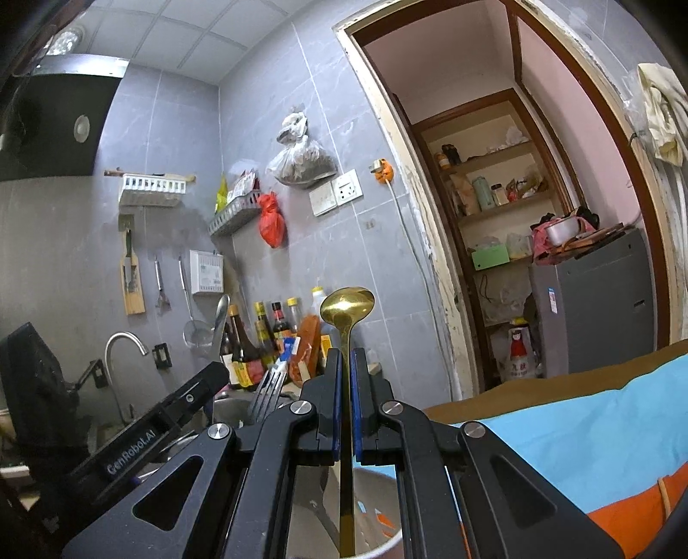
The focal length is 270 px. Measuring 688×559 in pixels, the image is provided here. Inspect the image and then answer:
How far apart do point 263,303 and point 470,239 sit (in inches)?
60.51

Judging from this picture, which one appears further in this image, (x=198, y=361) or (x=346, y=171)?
(x=198, y=361)

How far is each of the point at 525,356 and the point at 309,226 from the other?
1380 mm

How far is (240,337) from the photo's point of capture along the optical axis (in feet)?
2.496

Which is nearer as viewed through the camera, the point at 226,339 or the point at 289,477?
the point at 289,477

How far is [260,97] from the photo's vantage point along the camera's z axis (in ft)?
3.000

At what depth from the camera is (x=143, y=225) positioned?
734 millimetres

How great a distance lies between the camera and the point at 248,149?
96.6cm

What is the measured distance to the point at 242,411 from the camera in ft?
2.284

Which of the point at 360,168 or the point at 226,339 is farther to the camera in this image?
the point at 226,339

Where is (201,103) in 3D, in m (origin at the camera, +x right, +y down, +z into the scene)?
(-0.744, -0.978, 1.008)

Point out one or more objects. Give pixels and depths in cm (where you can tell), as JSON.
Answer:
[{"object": "steel spoon", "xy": [220, 316]}, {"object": "white holder", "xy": [379, 546]}, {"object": "fork", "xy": [267, 389], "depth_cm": 72.3}, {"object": "faucet", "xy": [108, 350]}, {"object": "thin gold spoon", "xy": [347, 303], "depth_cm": 14.8}]

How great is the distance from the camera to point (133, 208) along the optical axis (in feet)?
2.304

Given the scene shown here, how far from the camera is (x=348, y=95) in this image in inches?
27.30

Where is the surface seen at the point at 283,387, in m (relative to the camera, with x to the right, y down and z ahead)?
(-0.168, 0.294, 0.723)

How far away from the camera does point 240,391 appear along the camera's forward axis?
2.439 ft

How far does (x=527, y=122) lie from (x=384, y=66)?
43.48 inches

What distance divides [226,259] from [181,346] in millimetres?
400
